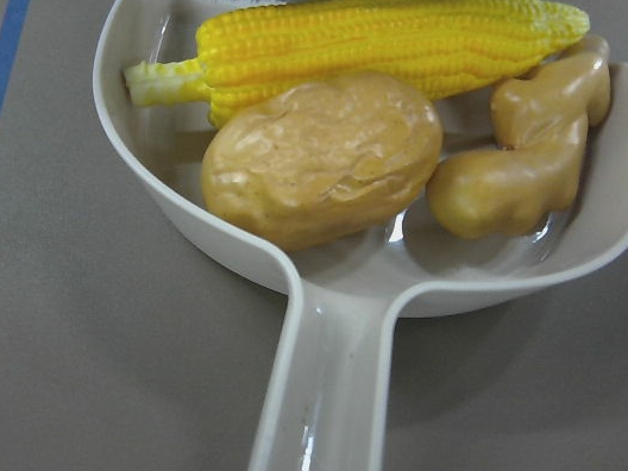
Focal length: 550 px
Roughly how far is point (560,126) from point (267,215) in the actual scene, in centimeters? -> 13.2
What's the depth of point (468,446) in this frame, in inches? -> 8.3
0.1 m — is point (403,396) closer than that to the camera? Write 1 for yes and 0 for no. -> 0
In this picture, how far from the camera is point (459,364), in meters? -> 0.223
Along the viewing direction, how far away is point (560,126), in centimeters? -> 23.3
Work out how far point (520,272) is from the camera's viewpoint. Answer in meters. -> 0.238
